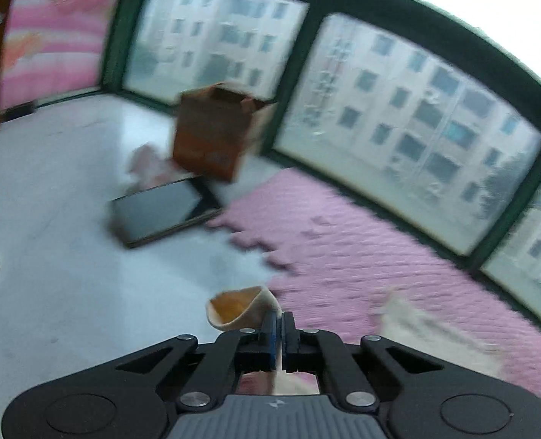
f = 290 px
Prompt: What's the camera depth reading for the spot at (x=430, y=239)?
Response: approximately 613 millimetres

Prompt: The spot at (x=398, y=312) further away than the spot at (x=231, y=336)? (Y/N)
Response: Y

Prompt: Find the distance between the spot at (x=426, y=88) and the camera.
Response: approximately 507 millimetres

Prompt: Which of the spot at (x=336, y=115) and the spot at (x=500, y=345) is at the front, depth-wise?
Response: the spot at (x=500, y=345)

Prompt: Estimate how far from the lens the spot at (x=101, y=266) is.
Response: approximately 286 millimetres

